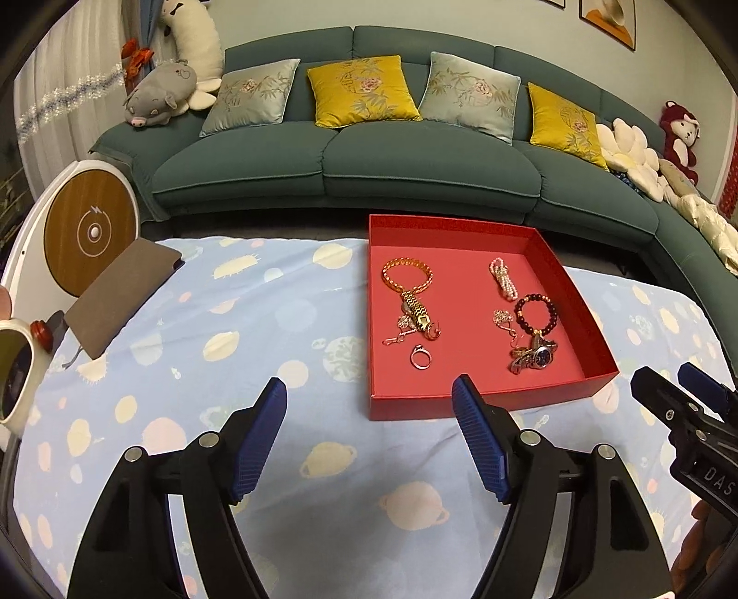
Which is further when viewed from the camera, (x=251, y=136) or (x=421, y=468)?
(x=251, y=136)

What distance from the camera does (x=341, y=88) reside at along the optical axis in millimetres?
890

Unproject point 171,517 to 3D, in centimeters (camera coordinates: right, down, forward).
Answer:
(-16.5, 17.2, 14.5)

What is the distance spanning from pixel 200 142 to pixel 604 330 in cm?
135.6

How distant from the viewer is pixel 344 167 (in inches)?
30.45

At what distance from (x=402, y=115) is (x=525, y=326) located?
1021mm

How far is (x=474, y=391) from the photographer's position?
0.331 ft

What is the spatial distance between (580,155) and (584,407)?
1236mm

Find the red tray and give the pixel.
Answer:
(509,390)

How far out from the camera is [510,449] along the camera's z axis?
70mm

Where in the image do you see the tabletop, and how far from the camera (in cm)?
(277, 323), 28.6 cm

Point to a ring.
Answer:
[420, 357]

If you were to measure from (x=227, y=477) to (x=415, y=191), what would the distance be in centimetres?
85.6

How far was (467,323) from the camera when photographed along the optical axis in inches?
11.63

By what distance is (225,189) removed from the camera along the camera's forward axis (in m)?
0.80

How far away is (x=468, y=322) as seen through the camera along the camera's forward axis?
297 millimetres

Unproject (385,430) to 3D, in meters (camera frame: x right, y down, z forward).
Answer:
(0.012, 0.098, 0.218)

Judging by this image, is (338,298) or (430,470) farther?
(338,298)

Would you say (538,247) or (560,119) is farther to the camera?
(560,119)

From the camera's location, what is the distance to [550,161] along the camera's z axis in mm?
795
